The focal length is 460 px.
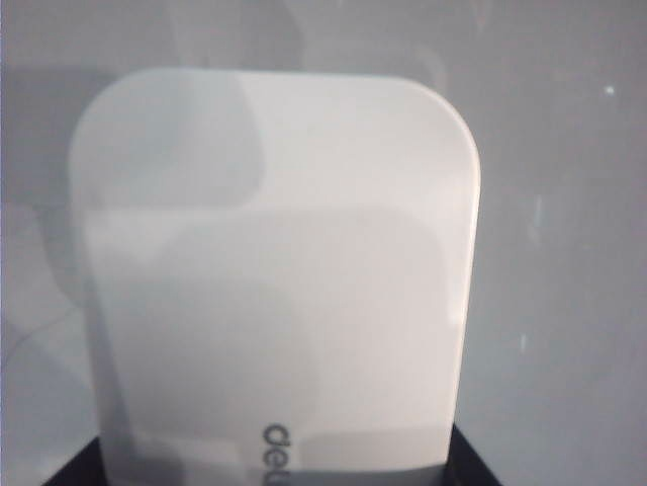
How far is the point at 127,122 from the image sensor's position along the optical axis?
0.213 ft

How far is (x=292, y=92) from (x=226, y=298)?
3.3 centimetres

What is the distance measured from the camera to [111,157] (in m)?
0.066

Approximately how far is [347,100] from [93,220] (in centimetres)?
4.1

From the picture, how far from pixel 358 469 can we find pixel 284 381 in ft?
0.068

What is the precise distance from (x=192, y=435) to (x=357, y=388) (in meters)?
0.028

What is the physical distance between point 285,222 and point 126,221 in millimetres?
23

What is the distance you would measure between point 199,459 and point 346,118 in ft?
0.198

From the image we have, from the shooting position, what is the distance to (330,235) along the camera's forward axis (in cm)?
7.1

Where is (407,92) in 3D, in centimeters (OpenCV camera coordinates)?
(1.2, -2.2, 6.7)

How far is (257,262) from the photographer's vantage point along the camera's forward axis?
0.071 metres

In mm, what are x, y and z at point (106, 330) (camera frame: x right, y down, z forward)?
(-34, 14, 71)

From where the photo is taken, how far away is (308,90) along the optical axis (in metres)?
0.066

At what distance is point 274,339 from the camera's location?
0.074 metres

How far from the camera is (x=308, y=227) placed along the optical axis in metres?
0.071

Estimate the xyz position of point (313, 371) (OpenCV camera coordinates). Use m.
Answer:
(-0.003, 0.021, 0.076)

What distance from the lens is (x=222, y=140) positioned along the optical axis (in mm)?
67

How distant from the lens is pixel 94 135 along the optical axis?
64 millimetres
